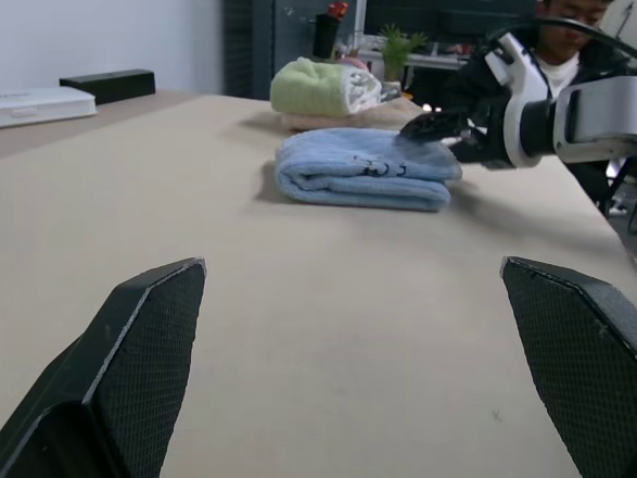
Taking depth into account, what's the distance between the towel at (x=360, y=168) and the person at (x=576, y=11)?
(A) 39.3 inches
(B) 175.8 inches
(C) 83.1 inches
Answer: A
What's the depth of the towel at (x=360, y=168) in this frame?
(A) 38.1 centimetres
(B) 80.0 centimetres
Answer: A
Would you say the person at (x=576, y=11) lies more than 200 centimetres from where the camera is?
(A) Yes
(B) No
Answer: B
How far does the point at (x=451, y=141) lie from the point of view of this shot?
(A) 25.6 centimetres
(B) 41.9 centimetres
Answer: B
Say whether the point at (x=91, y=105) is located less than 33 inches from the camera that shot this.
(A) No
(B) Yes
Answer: B
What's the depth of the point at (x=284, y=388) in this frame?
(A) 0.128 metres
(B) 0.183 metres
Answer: B
